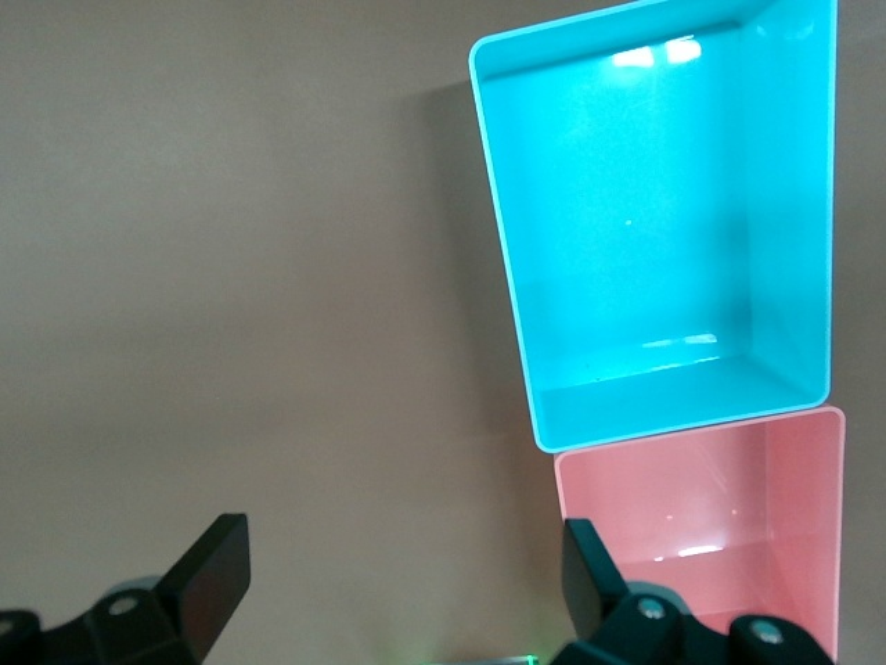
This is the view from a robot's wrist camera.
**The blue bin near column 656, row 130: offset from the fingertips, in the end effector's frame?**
right: 19.9cm, up: 20.2cm, forward: 32.9cm

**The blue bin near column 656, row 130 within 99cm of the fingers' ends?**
yes

